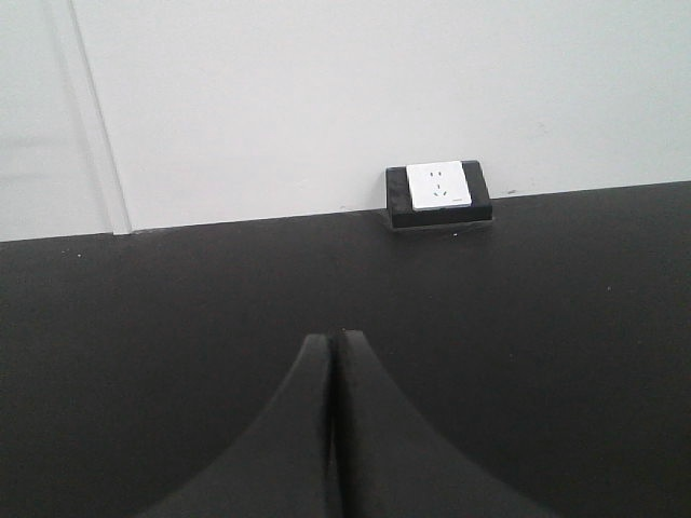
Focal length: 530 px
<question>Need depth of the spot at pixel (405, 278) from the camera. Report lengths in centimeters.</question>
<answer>That's 63.4 centimeters.</answer>
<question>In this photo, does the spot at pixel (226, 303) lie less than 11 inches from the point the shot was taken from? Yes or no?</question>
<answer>no</answer>
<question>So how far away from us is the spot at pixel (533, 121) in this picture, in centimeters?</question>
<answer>About 81.5 centimeters from the camera.</answer>
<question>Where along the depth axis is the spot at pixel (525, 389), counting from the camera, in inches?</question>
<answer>Its depth is about 17.3 inches.</answer>
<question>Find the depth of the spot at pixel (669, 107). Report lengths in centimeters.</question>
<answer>The spot at pixel (669, 107) sits about 81.5 centimeters away.</answer>
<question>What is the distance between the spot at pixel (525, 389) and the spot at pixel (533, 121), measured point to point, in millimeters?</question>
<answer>Approximately 502 millimeters.</answer>
